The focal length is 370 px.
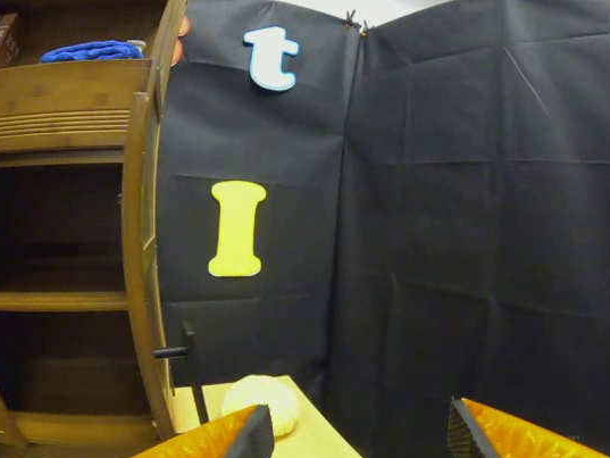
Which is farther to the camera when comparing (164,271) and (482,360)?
(164,271)

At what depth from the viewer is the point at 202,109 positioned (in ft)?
3.04

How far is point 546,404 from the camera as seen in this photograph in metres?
0.53

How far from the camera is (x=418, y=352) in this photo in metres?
0.84

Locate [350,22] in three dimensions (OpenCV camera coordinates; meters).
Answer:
(0.145, -0.917, 1.198)

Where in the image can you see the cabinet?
(23,213)

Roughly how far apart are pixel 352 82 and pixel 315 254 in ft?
2.33

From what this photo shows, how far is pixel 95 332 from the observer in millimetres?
702

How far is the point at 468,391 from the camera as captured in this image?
2.266ft

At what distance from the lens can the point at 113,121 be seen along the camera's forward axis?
1.292 feet

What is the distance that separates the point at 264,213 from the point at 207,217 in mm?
159

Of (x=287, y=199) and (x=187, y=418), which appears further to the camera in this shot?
(x=287, y=199)

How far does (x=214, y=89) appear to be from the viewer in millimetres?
946

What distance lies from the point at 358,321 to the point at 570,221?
67.6 cm

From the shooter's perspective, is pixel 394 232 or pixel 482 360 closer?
pixel 482 360

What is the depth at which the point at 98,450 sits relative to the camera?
0.41 m

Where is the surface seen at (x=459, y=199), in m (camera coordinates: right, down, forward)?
(0.360, -0.082, 0.794)

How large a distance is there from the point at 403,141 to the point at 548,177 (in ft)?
1.48
